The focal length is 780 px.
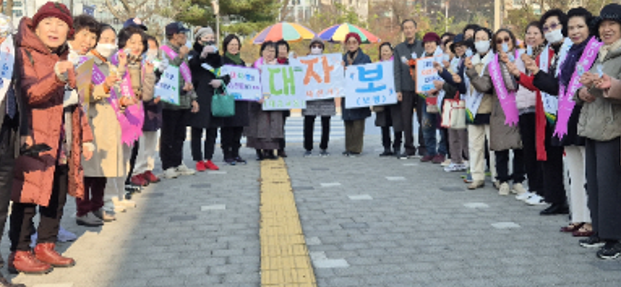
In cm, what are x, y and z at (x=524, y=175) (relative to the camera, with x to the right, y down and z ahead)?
(239, 36, 851)

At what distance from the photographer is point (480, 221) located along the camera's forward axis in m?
6.89

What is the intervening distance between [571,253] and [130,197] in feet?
16.0

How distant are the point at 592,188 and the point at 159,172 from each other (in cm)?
630

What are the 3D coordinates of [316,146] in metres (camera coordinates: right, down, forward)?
(0.13, 0.06, 14.01)

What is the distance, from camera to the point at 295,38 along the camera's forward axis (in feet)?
58.7

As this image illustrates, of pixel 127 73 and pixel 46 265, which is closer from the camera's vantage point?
pixel 46 265

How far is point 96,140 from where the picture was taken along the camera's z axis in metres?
6.83

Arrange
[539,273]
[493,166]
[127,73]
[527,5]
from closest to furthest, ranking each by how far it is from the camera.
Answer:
[539,273]
[127,73]
[493,166]
[527,5]

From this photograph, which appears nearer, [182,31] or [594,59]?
[594,59]

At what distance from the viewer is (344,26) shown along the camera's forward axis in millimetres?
19003

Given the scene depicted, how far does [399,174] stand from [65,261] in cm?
543

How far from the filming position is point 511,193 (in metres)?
8.36

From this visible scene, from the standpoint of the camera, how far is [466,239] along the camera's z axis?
616 centimetres

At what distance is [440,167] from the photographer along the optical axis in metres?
10.8

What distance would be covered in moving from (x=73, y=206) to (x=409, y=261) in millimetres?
3996

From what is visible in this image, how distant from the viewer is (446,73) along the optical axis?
380 inches

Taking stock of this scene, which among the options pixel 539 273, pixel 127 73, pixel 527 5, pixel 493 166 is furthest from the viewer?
pixel 527 5

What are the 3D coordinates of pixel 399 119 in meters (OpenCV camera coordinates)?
(1.43, -0.39, 12.34)

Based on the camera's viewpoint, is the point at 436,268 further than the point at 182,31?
No

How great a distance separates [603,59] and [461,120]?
4.38m

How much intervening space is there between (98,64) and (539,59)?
404 centimetres

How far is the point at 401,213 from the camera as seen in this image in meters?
7.36
